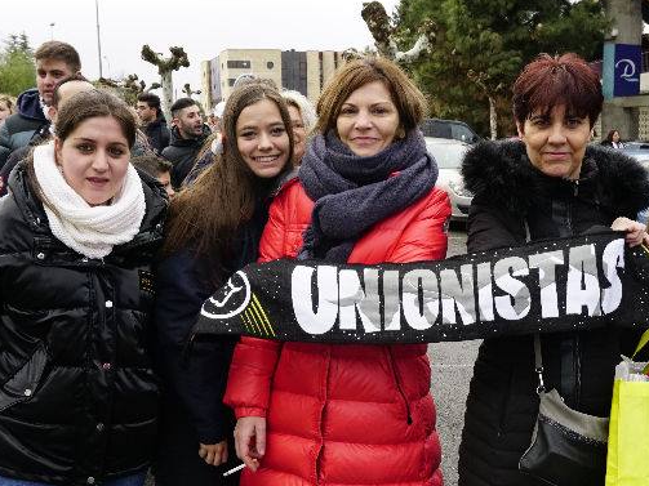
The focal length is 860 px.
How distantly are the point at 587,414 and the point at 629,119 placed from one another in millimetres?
28237

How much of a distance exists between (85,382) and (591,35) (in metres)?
27.0

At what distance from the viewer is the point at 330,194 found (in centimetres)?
243

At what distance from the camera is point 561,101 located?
232cm

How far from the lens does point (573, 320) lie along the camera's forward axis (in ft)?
7.42

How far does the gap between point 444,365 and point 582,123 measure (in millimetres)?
4725

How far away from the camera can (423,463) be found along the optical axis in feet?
7.97

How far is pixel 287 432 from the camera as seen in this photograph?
2423mm

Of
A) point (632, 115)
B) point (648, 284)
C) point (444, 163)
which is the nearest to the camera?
point (648, 284)

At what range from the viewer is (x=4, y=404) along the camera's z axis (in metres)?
2.40

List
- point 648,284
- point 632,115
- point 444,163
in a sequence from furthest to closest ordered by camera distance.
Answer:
1. point 632,115
2. point 444,163
3. point 648,284

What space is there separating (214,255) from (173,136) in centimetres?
490

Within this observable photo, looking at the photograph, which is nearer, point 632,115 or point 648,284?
point 648,284

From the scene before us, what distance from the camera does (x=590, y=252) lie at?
2264 millimetres

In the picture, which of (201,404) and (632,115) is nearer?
(201,404)

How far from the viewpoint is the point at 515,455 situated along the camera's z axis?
2311 millimetres

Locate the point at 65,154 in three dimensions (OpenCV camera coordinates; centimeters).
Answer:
(-73, -25, 250)

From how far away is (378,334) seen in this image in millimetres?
2307

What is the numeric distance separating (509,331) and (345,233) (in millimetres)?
520

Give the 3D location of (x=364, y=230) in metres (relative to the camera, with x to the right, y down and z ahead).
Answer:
(0.11, -0.03, 2.40)

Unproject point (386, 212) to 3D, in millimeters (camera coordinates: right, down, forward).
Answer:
(173, -84, 2393)

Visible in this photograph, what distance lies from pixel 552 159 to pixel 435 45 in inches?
961

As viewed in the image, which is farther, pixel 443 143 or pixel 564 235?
pixel 443 143
